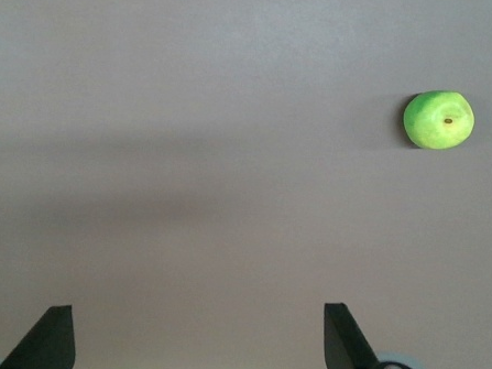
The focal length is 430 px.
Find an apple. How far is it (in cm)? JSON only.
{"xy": [439, 119], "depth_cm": 53.5}
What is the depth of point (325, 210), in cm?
62.7
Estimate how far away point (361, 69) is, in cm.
59.0
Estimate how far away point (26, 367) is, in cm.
11.5
